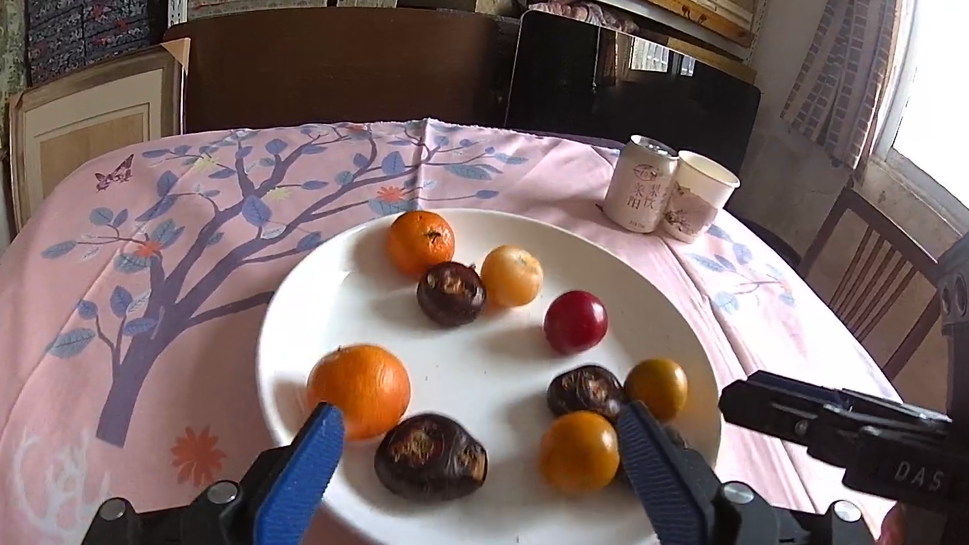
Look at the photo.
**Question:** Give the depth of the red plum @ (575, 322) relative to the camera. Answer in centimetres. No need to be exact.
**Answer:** Looks like 24 centimetres.

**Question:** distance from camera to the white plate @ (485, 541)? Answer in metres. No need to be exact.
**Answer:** The white plate @ (485, 541) sits about 0.15 metres away.

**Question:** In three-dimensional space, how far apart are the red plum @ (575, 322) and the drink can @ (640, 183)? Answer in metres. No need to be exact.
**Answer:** Estimated: 0.22 metres.

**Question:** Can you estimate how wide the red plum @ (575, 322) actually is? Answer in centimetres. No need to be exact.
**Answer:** That'd be about 4 centimetres.

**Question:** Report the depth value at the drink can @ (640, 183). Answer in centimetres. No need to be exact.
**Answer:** Somewhere near 38 centimetres.

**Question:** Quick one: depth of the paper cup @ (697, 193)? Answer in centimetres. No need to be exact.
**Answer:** Looks like 38 centimetres.

